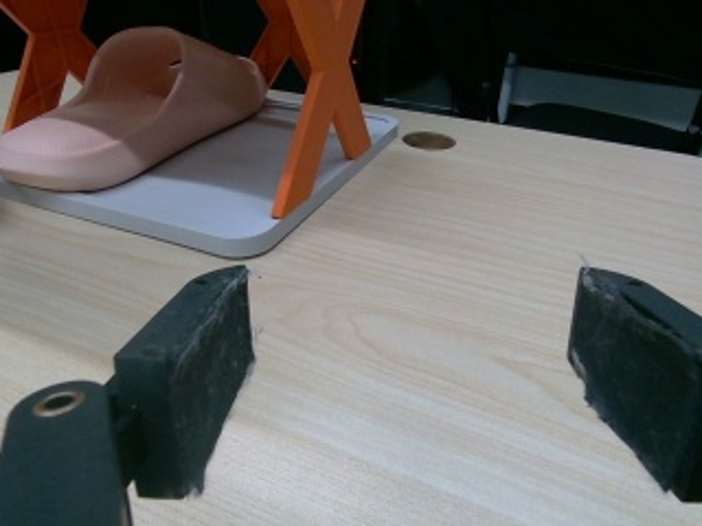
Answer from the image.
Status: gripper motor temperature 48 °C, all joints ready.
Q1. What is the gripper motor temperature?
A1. 48 °C

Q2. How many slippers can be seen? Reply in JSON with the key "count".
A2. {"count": 1}

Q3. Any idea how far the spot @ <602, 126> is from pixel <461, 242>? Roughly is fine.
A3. Approx. 1073mm.

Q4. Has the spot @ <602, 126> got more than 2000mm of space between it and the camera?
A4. No.

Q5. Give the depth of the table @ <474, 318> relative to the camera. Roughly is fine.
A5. Approx. 231mm.

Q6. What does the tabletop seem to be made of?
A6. Light wood or wood laminate

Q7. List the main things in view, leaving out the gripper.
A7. Slipper, rack with orange supports, table

